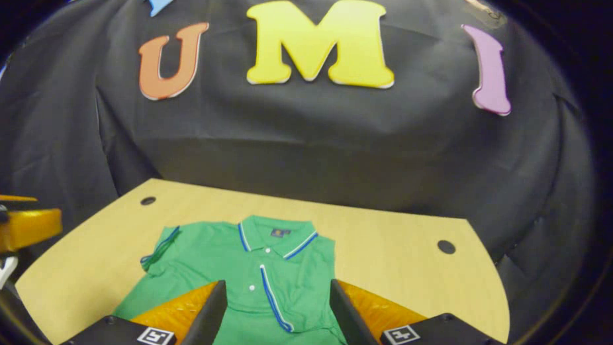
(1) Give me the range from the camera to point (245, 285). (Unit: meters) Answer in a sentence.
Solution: From the viewpoint of this photo, point (245, 285) is 0.297 meters away.
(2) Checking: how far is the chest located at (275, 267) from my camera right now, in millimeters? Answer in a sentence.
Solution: In camera coordinates, the chest located at (275, 267) has a depth of 346 millimeters.
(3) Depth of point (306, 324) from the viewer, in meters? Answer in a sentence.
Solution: Along the camera's viewing axis, point (306, 324) is 0.226 meters out.
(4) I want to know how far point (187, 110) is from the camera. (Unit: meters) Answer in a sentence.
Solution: The distance between the lens and point (187, 110) is 0.531 meters.
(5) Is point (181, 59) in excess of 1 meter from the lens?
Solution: no
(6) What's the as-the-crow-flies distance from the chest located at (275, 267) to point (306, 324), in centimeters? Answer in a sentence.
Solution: A string stretched from the chest located at (275, 267) to point (306, 324) would measure 14.3 centimeters.
